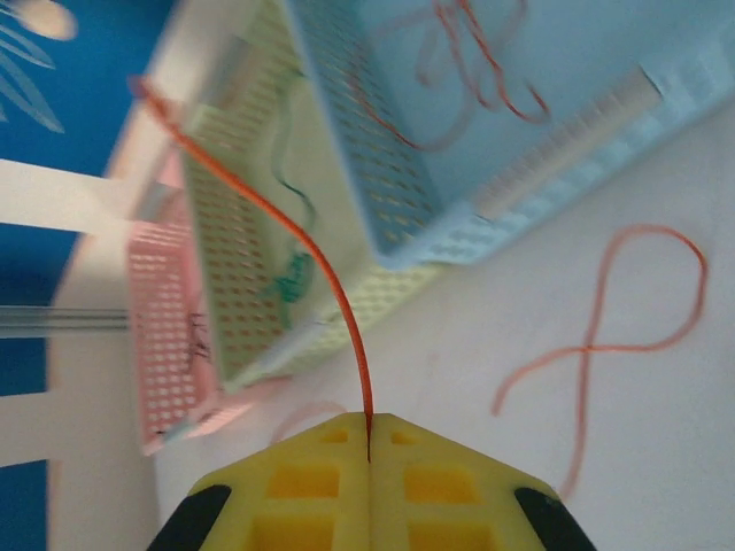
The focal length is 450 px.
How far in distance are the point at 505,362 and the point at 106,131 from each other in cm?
47.2

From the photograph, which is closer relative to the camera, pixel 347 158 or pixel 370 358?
pixel 347 158

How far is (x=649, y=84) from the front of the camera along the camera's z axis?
156 millimetres

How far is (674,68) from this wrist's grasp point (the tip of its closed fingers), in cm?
16.2

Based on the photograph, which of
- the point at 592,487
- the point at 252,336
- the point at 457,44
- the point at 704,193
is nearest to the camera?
the point at 704,193

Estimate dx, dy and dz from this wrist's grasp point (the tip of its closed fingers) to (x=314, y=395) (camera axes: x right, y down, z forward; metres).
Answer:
(-0.049, 0.078, 0.324)

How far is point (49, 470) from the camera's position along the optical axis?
27.65 inches

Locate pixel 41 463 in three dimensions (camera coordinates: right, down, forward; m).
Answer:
(-0.507, 0.294, 0.700)

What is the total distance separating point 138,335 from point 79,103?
277mm

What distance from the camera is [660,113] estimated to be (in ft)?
0.61

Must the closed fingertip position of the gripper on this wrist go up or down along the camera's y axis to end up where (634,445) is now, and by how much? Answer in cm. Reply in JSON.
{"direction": "down", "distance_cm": 5.1}

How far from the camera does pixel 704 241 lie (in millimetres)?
206

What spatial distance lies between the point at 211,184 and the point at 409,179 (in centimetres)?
26.8

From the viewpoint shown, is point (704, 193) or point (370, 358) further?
point (370, 358)

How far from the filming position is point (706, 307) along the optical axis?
20.4 centimetres

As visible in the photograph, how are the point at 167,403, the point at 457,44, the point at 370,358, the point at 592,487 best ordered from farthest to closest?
the point at 167,403
the point at 370,358
the point at 457,44
the point at 592,487

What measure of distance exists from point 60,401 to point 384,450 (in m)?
0.87

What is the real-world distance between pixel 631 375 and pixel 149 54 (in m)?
0.47

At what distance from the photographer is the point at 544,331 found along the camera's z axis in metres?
0.26

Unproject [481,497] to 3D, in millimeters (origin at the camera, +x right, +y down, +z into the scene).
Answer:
(16, 31, 63)

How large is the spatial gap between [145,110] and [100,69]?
6.0 cm

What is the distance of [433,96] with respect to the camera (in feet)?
1.07

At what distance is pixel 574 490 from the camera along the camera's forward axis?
241mm

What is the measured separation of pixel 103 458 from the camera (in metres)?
0.75

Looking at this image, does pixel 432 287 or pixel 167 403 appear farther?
pixel 167 403

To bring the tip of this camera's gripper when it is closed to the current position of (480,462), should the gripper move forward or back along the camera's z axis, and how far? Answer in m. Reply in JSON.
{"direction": "back", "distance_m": 0.023}

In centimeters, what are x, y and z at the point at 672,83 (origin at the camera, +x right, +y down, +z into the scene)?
(11.4, -7.2, 16.6)
